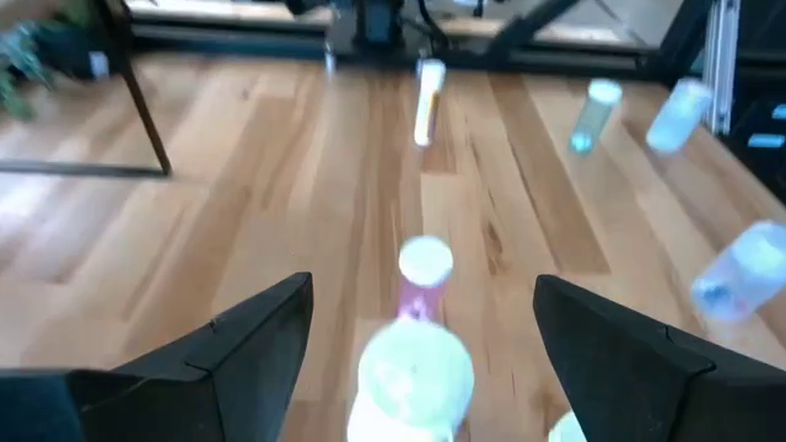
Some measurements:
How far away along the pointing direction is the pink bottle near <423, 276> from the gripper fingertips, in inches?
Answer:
around 3.0 inches
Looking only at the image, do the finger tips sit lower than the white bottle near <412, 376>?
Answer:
no
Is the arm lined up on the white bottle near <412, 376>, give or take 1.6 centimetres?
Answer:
no
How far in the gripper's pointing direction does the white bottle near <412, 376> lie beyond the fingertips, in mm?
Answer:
around 6 millimetres
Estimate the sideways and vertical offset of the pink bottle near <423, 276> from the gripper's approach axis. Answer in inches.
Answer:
0.1 inches right, then 1.4 inches down
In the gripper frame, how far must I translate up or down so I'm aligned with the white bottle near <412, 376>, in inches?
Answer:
1.3 inches down
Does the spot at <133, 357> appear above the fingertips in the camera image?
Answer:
no
